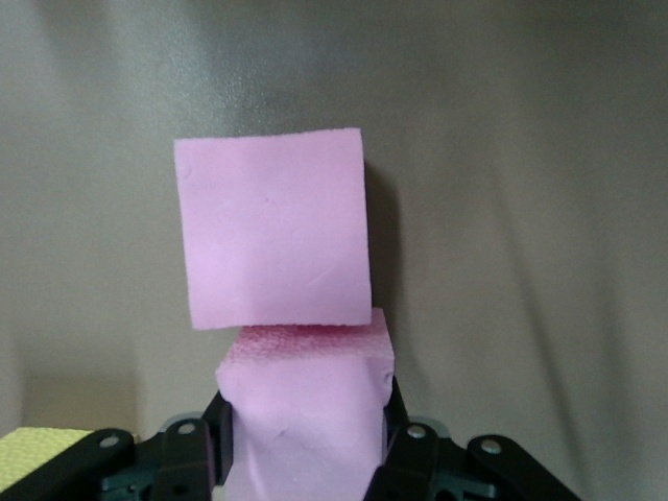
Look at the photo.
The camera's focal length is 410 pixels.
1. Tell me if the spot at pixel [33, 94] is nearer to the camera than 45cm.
Yes.
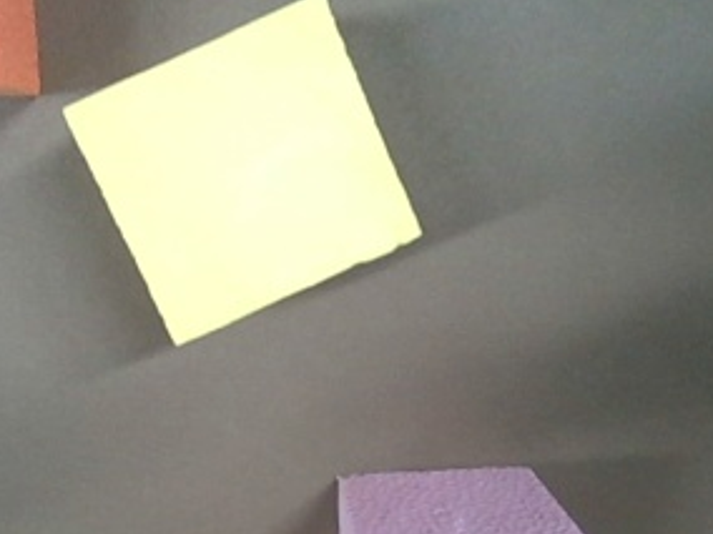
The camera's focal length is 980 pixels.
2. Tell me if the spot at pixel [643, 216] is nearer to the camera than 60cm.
Yes.
